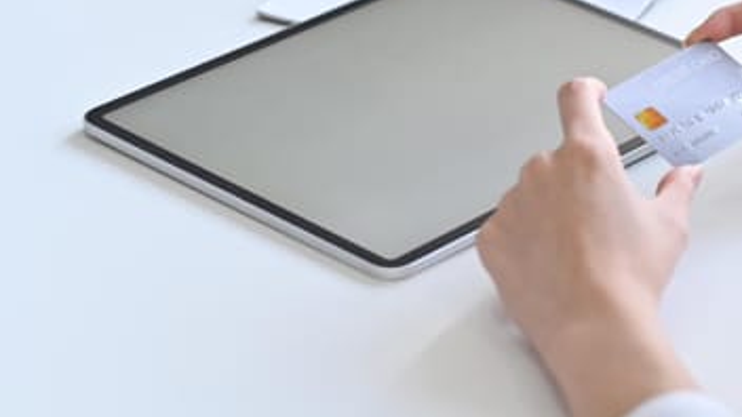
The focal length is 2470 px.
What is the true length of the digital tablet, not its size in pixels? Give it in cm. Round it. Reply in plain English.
Roughly 31 cm.

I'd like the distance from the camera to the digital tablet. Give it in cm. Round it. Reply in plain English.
The camera is 128 cm from the digital tablet.

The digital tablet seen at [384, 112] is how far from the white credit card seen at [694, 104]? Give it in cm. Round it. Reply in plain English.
Roughly 16 cm.

